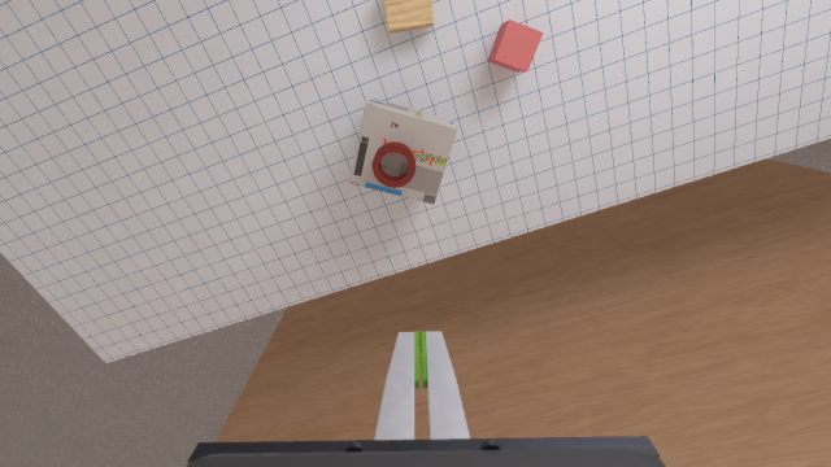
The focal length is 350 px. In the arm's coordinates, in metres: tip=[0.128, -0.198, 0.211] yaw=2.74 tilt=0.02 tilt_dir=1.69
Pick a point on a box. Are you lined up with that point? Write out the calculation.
Box: at (408, 132)
Going straight down, the gripper lands at: (414, 174)
Gap right in the picture ≈ -0.006 m
Gap up in the picture ≈ 0.042 m
Picture right, in the arm's axes = (cos(yaw), sin(yaw)) = (cos(2.74), sin(2.74)) = (-0.920, 0.391)
Picture up, in the arm's axes = (-sin(yaw), cos(yaw)) = (-0.391, -0.920)
Move = gap right × picture right + gap up × picture up = -0.006 × (-0.920, 0.391) + 0.042 × (-0.391, -0.920) = (-0.011, -0.041) m
Goal = tip + move = (0.128, -0.198) + (-0.011, -0.041) = (0.117, -0.239) m
Distance to move = √((-0.011)² + (-0.041)²) = 0.042 m
Lined up (within 0.02 m)? 0.042 ≥ 0.02, so no
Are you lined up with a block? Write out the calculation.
Block: at (408, 14)
Going straight down, the gripper lands at: (414, 174)
Gap right in the picture ≈ -0.003 m
Gap up in the picture ≈ 0.163 m
Picture right, in the arm's axes = (cos(yaw), sin(yaw)) = (cos(2.74), sin(2.74)) = (-0.920, 0.391)
Picture up, in the arm's axes = (-sin(yaw), cos(yaw)) = (-0.391, -0.920)
Move = gap right × picture right + gap up × picture up = -0.003 × (-0.920, 0.391) + 0.163 × (-0.391, -0.920) = (-0.061, -0.151) m
Goal = tip + move = (0.128, -0.198) + (-0.061, -0.151) = (0.067, -0.349) m
Distance to move = √((-0.061)² + (-0.151)²) = 0.163 m
Lined up (within 0.02 m)? 0.163 ≥ 0.02, so no
